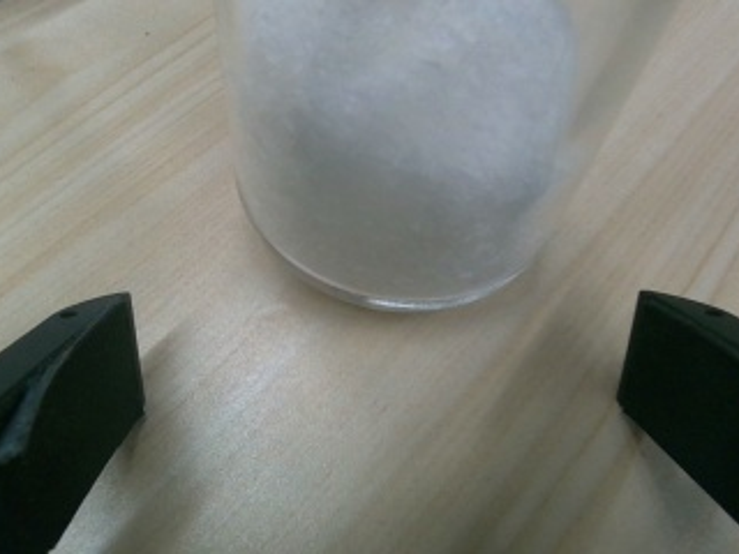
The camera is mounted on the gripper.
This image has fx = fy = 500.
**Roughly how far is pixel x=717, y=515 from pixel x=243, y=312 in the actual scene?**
4 in

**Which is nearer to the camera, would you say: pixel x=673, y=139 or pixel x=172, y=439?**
pixel x=172, y=439

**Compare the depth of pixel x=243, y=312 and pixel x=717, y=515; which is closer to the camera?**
pixel x=717, y=515

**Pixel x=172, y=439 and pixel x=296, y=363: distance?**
1 in

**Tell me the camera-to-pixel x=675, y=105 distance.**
6 in

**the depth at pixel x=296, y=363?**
4 in

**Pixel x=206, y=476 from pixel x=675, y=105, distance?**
6 in

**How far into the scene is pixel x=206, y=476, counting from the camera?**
4 in

